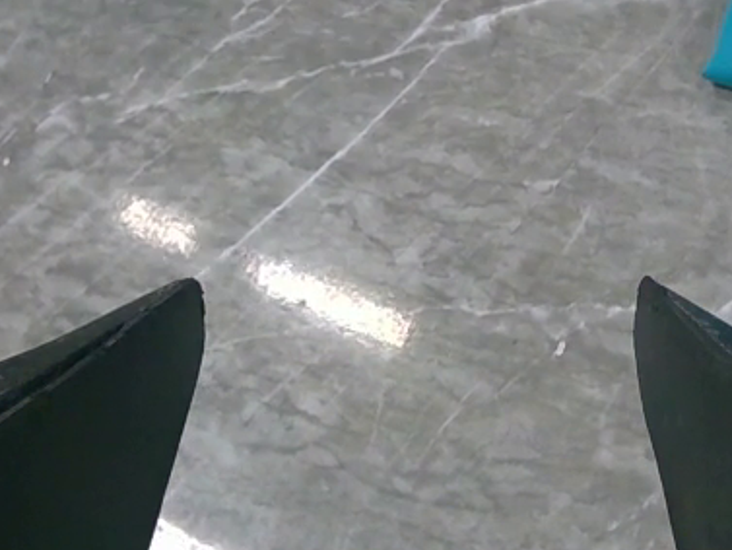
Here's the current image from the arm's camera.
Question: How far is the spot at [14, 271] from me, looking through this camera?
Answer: It's about 43.3 cm away.

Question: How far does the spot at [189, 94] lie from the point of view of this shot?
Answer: About 44.2 cm from the camera.

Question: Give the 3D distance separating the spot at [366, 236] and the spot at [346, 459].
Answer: Roughly 11.0 cm in a straight line.

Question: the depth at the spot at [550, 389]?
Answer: Estimated at 35.5 cm.

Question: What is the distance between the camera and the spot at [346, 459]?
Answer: Close to 36.6 cm.

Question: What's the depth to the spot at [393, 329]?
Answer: Its depth is about 37.9 cm.

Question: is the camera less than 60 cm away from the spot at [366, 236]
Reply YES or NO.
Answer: YES

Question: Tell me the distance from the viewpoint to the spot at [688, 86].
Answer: The depth is 37.9 cm.

